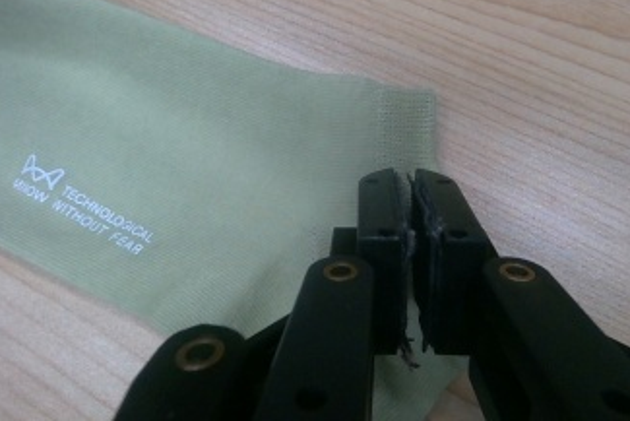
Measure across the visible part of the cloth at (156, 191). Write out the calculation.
Physical size ≈ 6.8 cm
Edges: (123, 309), (201, 37)
Size in the image = √((201 - 123)² + (309 - 37)²) = 283 px
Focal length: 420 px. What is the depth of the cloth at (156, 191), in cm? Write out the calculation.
Depth = focal length × physical size / size in the image = 420 × 6.8 / 283 = 10.1 cm
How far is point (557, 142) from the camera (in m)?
0.124
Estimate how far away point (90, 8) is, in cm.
10.7
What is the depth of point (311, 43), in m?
0.130
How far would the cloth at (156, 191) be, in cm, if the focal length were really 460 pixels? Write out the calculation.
Depth = focal length × physical size / size in the image = 460 × 6.8 / 283 = 11.1 cm
